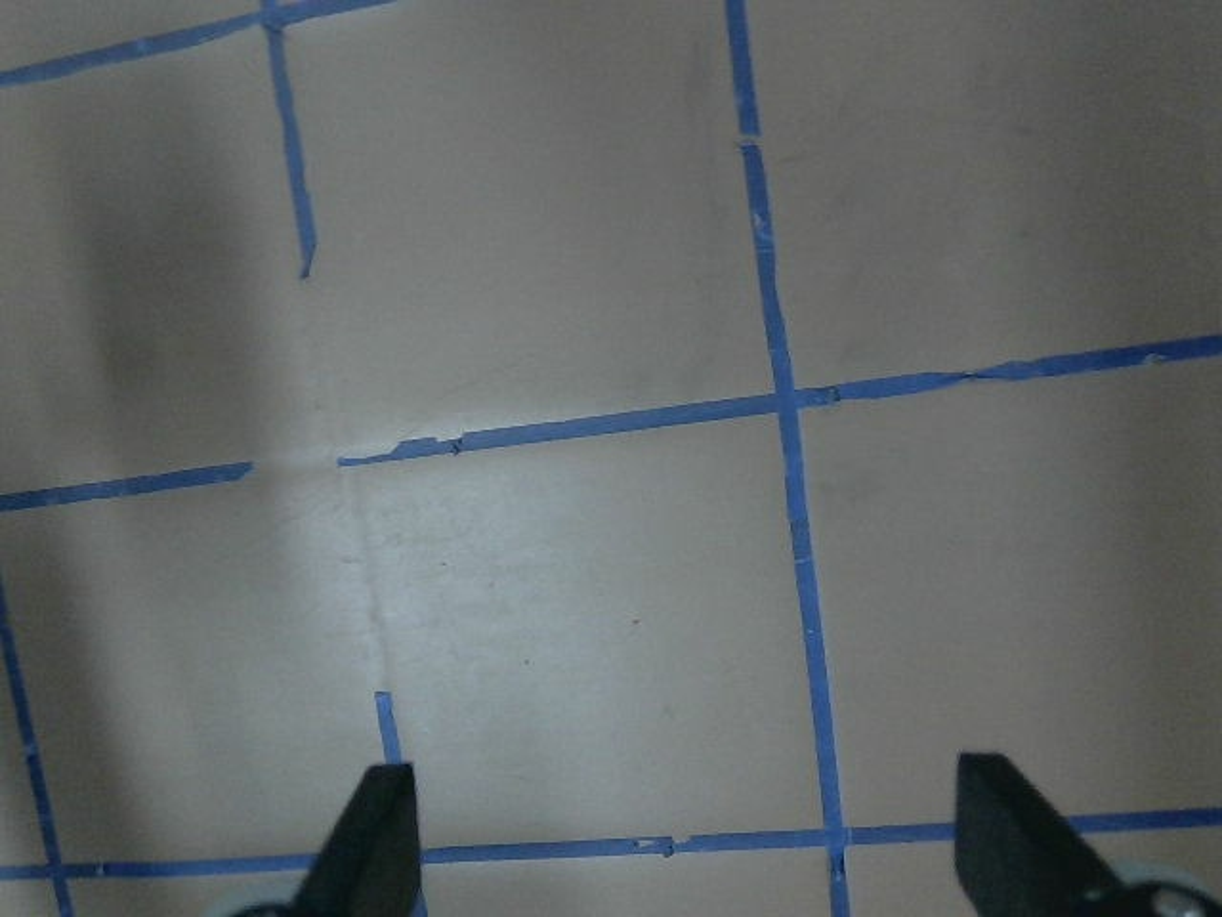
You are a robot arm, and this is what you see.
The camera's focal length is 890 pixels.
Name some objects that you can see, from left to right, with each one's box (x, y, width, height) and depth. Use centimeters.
1. blue tape: [0, 583, 73, 334], 54.5 cm
2. blue tape: [0, 462, 254, 50], 53.2 cm
3. blue tape: [0, 864, 52, 17], 56.4 cm
4. blue tape: [65, 854, 250, 25], 53.6 cm
5. blue tape: [263, 0, 54, 279], 48.2 cm
6. blue tape: [374, 692, 29, 72], 51.4 cm
7. blue tape: [424, 837, 250, 27], 50.3 cm
8. blue tape: [674, 829, 157, 25], 48.9 cm
9. blue tape: [726, 0, 34, 138], 44.8 cm
10. blue tape: [848, 823, 107, 23], 47.9 cm
11. blue tape: [1069, 806, 153, 27], 45.8 cm

